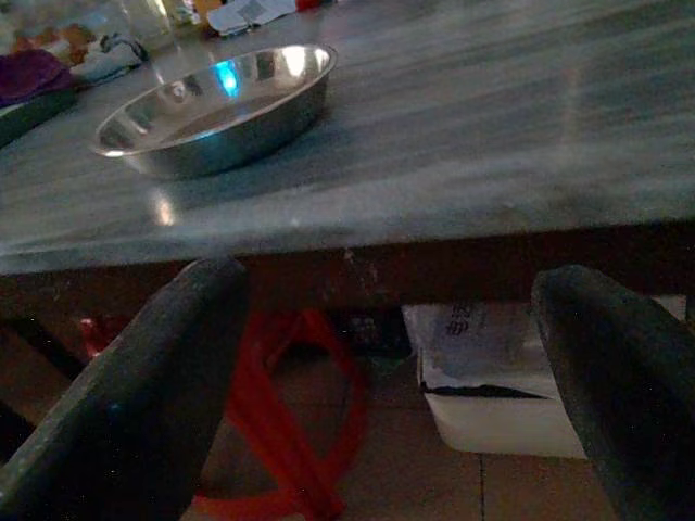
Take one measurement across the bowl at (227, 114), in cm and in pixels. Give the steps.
Physical size: about 12.6 cm
Opposite edges: (116, 158), (327, 75)
Apparent size = sqrt((327 - 116)^2 + (158 - 75)^2) = 227 px
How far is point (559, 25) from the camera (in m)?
0.29
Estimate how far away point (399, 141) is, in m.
0.23
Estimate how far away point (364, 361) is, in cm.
101.2
